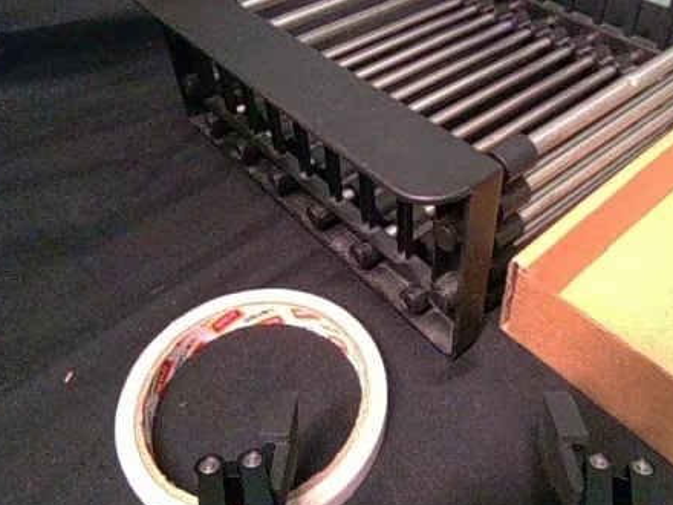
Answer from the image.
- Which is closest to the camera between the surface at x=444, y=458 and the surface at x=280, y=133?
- the surface at x=444, y=458
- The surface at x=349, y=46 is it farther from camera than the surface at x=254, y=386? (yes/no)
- yes
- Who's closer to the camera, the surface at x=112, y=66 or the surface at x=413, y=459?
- the surface at x=413, y=459
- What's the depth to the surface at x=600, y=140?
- 0.215 m
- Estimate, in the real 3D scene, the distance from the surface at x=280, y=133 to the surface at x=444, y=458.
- 0.163 m
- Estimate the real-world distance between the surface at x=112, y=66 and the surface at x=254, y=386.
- 0.278 m
